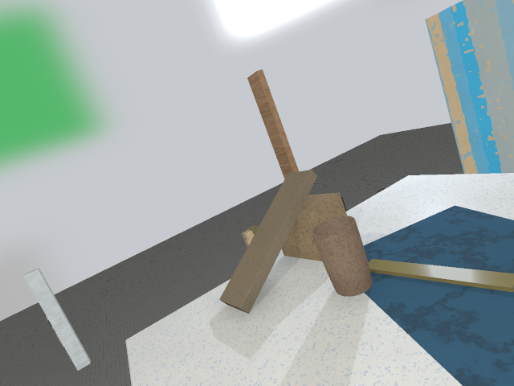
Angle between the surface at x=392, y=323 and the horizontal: 1°
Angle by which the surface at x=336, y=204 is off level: 90°
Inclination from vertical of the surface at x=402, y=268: 90°
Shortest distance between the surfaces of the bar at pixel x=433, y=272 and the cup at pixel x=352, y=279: 0.8cm
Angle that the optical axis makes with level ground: 11°
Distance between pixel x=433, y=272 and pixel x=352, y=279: 9.0cm
